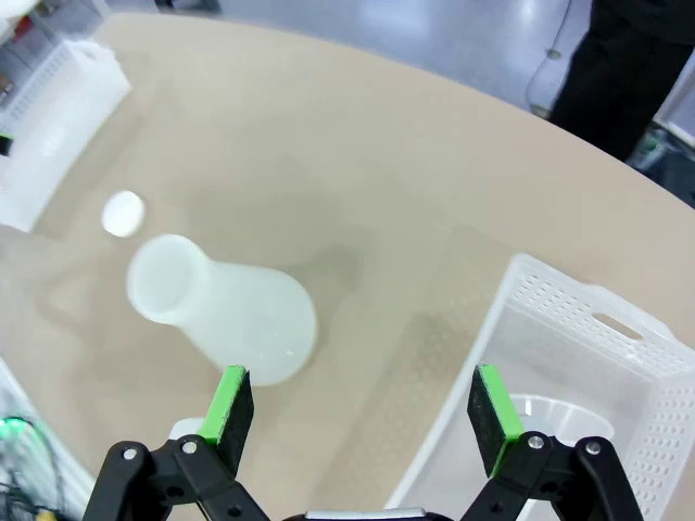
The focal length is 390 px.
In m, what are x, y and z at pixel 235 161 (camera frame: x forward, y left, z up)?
(0.410, 0.127, 0.116)

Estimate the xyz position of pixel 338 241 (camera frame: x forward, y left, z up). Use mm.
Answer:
(367, 12, 24)

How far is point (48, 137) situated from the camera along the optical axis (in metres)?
0.395

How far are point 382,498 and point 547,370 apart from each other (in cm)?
18.1

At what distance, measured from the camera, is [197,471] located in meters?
0.082

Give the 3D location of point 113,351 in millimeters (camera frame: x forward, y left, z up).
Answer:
(365, 257, -91)

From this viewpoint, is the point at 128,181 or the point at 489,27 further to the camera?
the point at 489,27

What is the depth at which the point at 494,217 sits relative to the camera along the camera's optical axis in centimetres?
35.5

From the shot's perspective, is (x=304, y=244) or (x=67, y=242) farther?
(x=67, y=242)

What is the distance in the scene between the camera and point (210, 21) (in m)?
0.502

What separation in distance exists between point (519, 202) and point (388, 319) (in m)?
0.172

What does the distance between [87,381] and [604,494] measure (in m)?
0.466

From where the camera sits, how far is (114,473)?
0.246ft

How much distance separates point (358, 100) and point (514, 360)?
0.316 m

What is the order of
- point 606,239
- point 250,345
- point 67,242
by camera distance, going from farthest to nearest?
point 67,242
point 606,239
point 250,345

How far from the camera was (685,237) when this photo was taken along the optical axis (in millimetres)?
321

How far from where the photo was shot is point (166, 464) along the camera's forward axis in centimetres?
8.7

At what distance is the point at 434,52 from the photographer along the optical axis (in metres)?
1.442

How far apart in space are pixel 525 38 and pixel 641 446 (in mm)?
1746

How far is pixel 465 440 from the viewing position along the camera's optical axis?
30.0cm

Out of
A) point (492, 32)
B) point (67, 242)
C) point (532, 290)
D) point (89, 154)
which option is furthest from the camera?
point (492, 32)

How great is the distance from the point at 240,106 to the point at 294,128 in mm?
84

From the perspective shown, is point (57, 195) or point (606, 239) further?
point (57, 195)
